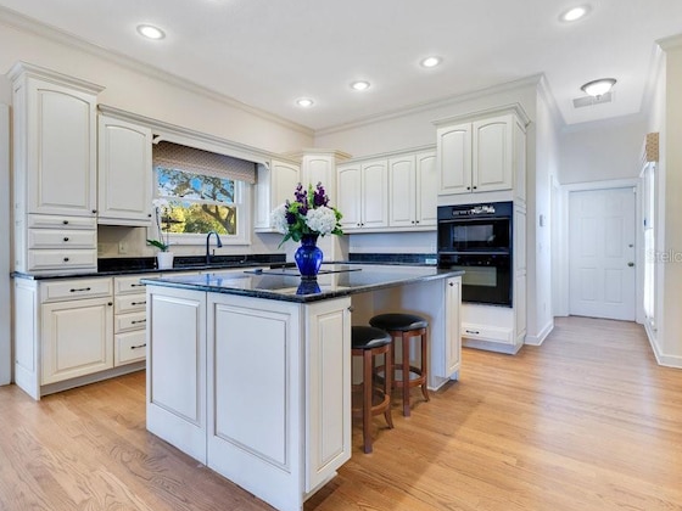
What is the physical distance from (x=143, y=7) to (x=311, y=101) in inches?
88.2

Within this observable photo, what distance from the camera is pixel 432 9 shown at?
2.89m

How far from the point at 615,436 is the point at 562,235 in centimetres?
445

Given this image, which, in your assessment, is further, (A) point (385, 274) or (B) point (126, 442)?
(A) point (385, 274)

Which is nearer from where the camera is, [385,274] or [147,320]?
[147,320]

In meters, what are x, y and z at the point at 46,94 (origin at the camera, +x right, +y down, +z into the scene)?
(-2.20, -1.20, 2.75)

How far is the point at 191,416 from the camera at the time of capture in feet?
6.25

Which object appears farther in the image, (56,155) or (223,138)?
(223,138)

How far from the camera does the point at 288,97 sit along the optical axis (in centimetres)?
461

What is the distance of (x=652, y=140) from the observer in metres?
3.75

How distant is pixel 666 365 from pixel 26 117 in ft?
18.4

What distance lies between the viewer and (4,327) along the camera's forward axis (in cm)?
289

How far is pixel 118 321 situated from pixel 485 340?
3463 millimetres

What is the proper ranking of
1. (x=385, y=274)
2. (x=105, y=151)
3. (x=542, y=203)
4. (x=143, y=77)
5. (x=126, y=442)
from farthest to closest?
1. (x=542, y=203)
2. (x=143, y=77)
3. (x=105, y=151)
4. (x=385, y=274)
5. (x=126, y=442)

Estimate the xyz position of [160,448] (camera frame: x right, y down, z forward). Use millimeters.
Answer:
(-970, 1034, 1993)

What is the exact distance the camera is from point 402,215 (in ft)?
15.6

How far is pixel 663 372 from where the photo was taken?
329cm

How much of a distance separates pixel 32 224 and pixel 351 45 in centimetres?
299

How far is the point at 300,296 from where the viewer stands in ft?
4.73

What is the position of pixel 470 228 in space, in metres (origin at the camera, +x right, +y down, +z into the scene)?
(1.36, -0.29, 3.99)

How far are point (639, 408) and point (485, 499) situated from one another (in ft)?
5.54

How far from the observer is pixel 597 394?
281 cm

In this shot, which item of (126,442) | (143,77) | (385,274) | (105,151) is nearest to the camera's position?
(126,442)
